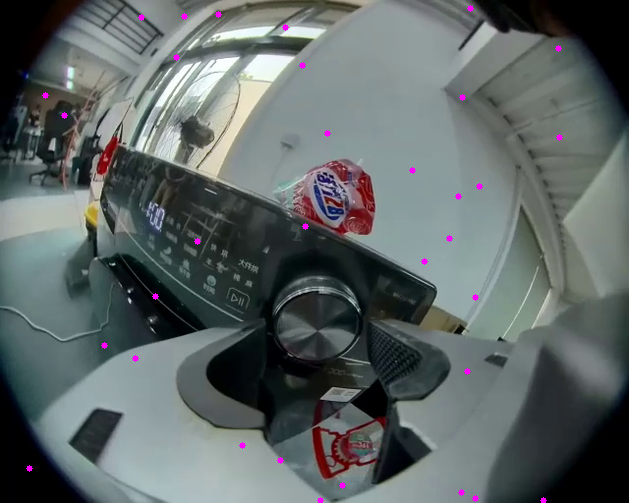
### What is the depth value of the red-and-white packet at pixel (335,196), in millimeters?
344 millimetres

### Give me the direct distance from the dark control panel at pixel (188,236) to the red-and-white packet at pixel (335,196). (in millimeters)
312 millimetres

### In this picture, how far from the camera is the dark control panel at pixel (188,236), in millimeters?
94 millimetres

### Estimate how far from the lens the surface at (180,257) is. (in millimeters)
96 millimetres

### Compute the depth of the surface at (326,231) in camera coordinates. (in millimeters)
101 millimetres

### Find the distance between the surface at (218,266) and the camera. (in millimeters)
98 millimetres

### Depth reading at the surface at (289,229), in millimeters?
98 millimetres

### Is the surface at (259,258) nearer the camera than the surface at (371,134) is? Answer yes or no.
Yes

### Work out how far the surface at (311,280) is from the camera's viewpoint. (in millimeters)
97 millimetres

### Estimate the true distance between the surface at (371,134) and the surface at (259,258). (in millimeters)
1046 millimetres

